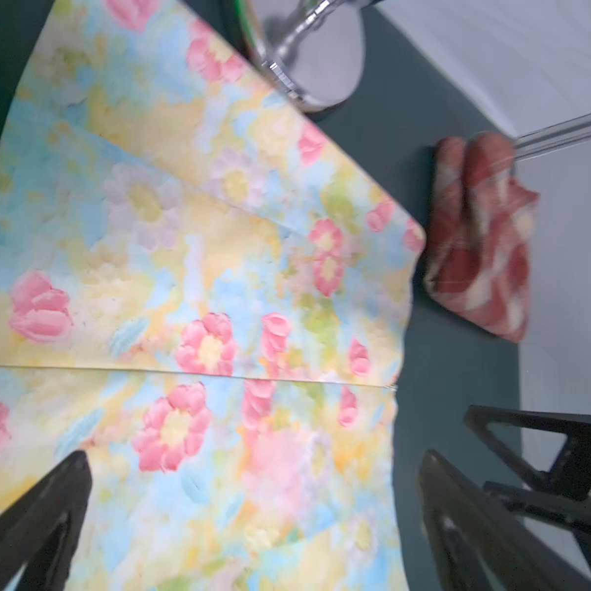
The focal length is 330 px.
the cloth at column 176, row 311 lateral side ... Left.
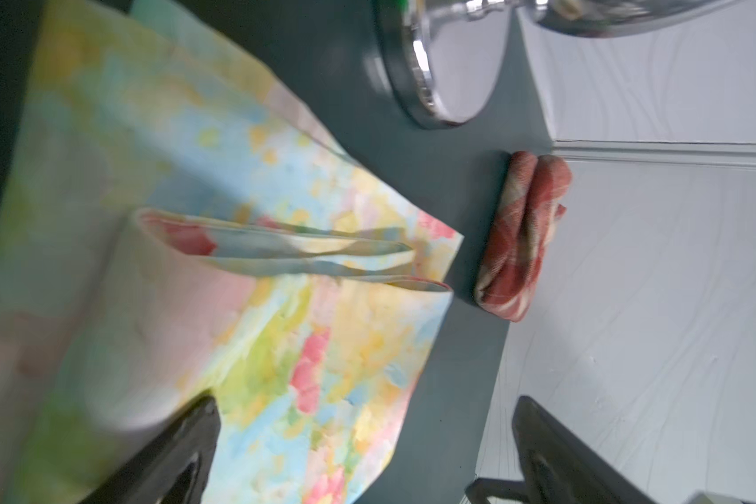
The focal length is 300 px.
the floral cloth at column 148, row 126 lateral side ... Left.
